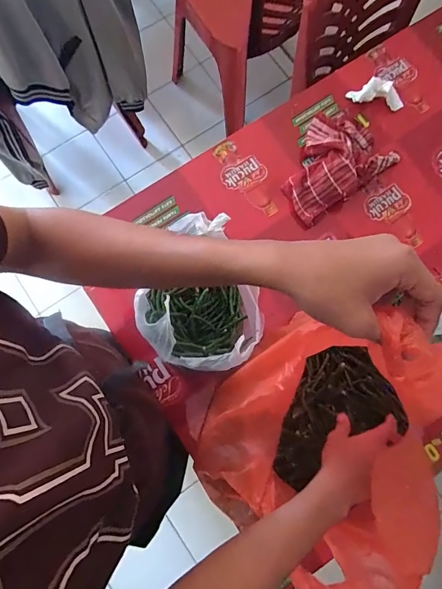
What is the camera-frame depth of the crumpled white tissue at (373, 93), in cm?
82.5
